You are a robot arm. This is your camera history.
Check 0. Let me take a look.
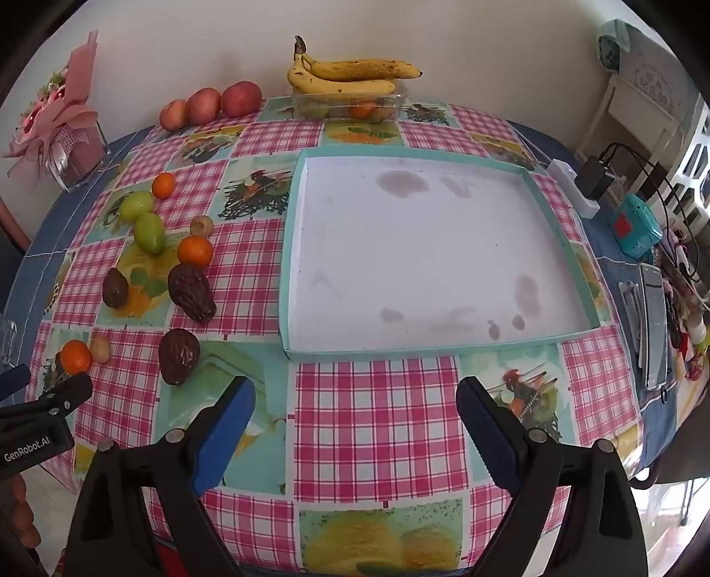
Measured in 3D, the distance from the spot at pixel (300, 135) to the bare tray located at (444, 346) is 13.2 inches.
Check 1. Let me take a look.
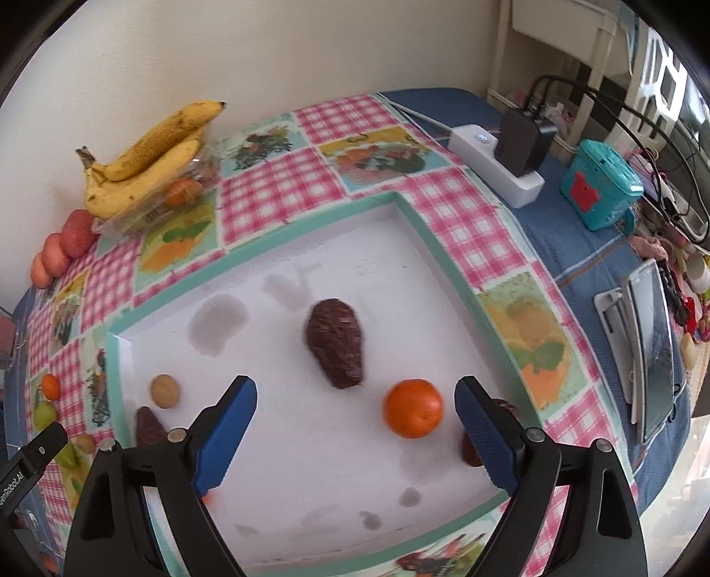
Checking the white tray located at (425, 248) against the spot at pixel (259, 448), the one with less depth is the spot at pixel (259, 448).
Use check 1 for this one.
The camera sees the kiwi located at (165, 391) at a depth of 6.3 inches.
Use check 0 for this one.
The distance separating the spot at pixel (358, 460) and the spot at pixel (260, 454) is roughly 2.7 inches.
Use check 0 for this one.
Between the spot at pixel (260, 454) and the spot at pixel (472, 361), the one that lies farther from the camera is the spot at pixel (472, 361).
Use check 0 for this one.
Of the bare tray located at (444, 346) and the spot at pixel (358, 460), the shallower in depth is the spot at pixel (358, 460).
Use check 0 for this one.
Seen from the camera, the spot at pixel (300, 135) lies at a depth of 12.9 inches.
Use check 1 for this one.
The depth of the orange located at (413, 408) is 5.4 inches.
